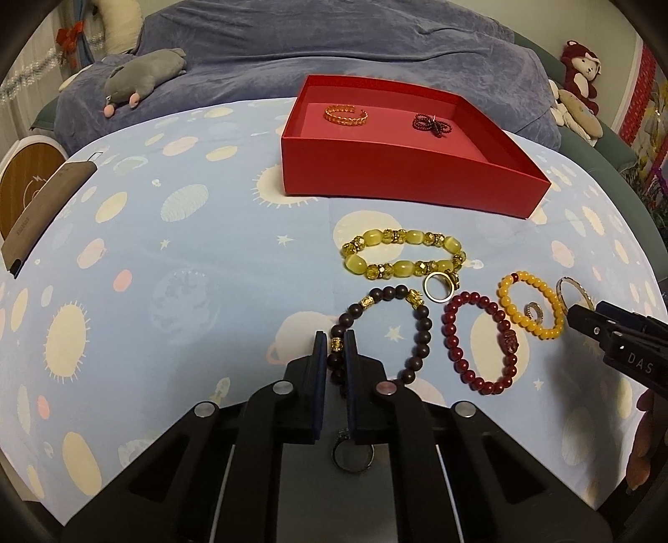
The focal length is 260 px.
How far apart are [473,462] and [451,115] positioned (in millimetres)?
441

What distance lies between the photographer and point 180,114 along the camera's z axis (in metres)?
0.323

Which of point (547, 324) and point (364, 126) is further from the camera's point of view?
point (364, 126)

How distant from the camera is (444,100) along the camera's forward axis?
31.0 centimetres

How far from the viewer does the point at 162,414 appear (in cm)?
9.8

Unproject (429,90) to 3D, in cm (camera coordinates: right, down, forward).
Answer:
(14.4, -27.3, 29.9)

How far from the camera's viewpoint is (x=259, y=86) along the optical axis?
2.032ft

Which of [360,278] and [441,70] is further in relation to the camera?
[441,70]

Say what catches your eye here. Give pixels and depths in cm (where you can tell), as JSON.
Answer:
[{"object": "space-print cloth", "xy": [167, 251], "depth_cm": 15.7}, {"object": "green-yellow bracelet", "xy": [403, 259]}, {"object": "small ring", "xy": [353, 455]}, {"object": "red box", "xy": [401, 176], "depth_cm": 17.7}, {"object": "dark beaded bracelet", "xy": [382, 334]}, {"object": "gold chain bracelet", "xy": [345, 115]}]

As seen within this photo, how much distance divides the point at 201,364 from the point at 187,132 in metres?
0.313

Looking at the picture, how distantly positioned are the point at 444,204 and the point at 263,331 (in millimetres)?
171

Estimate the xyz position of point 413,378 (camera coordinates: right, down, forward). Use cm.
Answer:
(4.0, 5.4, 11.8)

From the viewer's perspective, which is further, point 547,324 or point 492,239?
point 492,239

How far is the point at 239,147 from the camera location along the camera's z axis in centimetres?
24.1

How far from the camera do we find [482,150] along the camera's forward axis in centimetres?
27.6

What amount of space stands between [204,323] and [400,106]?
15.09 inches

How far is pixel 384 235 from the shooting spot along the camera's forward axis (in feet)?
0.558

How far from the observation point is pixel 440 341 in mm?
133
